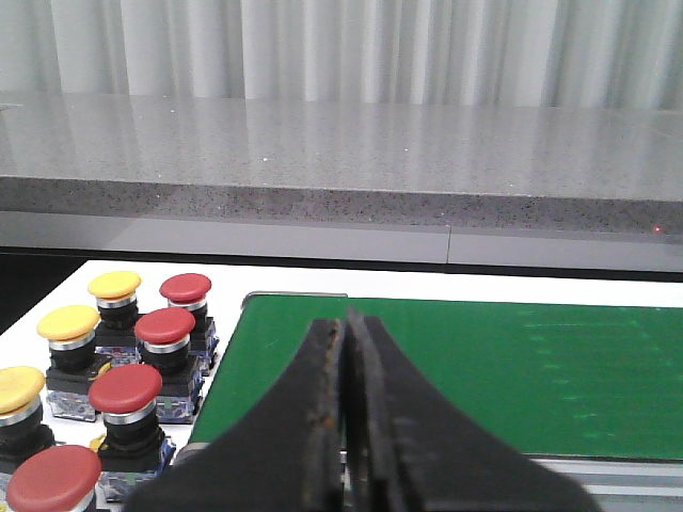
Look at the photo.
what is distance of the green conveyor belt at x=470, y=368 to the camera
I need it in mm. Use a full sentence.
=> In camera coordinates, the green conveyor belt at x=470, y=368 has a depth of 320 millimeters.
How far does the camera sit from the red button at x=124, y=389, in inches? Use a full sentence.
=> In camera coordinates, the red button at x=124, y=389 has a depth of 11.4 inches.
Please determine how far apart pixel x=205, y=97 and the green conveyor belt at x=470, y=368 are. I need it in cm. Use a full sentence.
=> The direct distance between pixel x=205, y=97 and the green conveyor belt at x=470, y=368 works out to 91.5 centimeters.
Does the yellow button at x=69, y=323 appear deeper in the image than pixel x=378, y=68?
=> No.
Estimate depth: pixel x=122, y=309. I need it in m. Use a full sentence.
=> Pixel x=122, y=309 lies at roughly 0.401 meters from the camera.
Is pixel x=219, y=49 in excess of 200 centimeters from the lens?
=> No.
